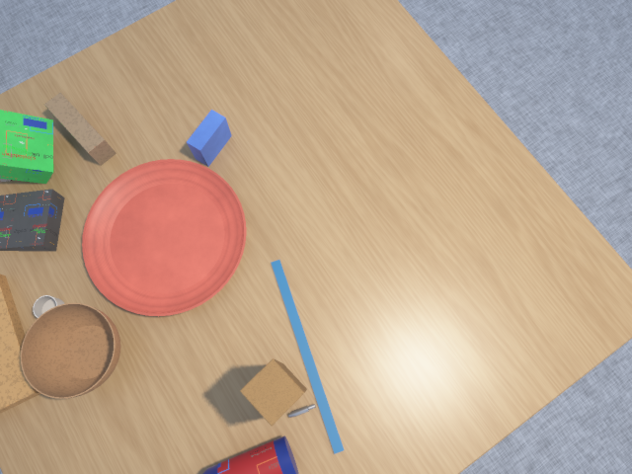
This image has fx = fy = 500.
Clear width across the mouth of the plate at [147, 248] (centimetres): 23 centimetres
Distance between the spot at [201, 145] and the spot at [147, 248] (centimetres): 17 centimetres
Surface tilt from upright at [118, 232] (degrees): 90 degrees
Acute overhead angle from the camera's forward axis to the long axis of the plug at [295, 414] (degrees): 69 degrees
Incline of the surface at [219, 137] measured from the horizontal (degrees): 90 degrees
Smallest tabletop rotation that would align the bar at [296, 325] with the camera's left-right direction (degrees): 71 degrees
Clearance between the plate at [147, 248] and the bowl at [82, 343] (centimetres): 2 centimetres
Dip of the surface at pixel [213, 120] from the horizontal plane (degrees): 1 degree
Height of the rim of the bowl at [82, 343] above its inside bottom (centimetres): 6 centimetres
